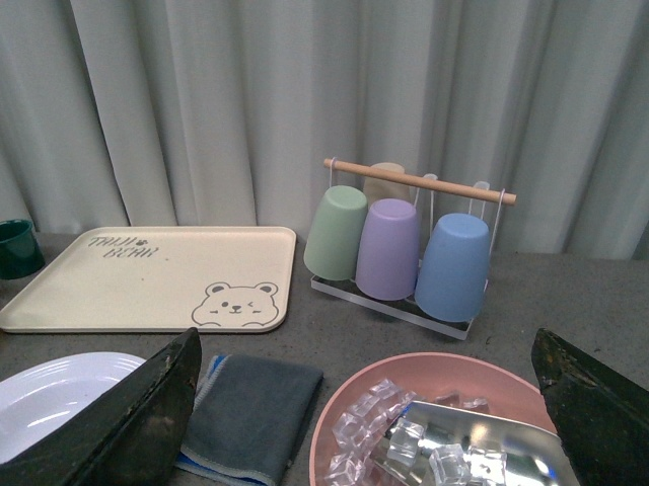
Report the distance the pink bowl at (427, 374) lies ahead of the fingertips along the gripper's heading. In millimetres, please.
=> Looks like 173 mm.
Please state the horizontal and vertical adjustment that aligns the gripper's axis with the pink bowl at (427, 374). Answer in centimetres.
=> Go 8.1 cm right and 20.1 cm down.
